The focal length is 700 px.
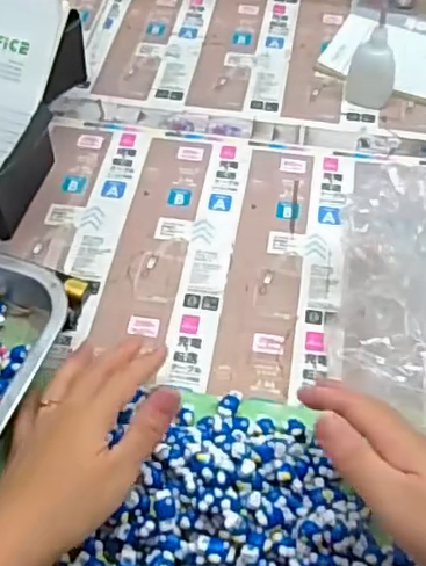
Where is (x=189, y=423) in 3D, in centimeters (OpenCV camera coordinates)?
(-1.5, 9.4, 47.2)

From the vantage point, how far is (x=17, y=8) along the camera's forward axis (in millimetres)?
571

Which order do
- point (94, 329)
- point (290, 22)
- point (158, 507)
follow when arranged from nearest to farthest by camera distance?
point (158, 507) → point (94, 329) → point (290, 22)

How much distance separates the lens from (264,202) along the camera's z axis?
60.6 cm

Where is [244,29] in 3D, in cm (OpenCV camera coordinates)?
(3.4, -28.0, 75.6)

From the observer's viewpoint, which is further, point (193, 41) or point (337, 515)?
point (193, 41)

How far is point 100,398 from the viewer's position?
43.8 centimetres

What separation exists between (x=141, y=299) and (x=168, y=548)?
0.197m

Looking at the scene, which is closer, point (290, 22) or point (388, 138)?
point (388, 138)

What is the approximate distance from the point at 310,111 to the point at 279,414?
327 mm

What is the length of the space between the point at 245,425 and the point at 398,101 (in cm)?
38.1

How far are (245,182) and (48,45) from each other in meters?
0.203

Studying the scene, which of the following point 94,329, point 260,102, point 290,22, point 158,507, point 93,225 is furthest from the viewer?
point 290,22

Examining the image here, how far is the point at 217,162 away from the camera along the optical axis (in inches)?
24.97

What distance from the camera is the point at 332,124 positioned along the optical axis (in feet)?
2.179

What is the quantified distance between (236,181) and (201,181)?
31 millimetres

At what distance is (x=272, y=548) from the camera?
1.318ft

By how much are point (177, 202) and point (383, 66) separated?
0.240m

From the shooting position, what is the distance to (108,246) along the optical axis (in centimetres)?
58.0

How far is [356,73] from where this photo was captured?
2.175 feet

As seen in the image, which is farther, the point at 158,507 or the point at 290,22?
the point at 290,22

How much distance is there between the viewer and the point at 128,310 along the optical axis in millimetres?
542

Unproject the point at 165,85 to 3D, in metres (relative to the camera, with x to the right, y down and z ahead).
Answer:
(-0.048, -0.200, 0.697)
